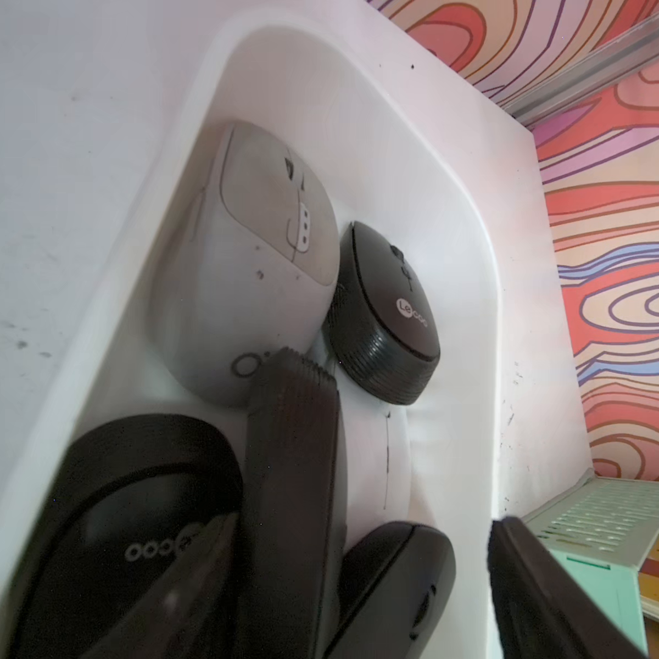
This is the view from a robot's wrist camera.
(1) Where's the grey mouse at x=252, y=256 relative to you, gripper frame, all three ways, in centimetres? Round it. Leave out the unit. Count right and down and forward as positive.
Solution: (-4, -5, 6)
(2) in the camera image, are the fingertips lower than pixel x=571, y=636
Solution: no
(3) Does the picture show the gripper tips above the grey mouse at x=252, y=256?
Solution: no
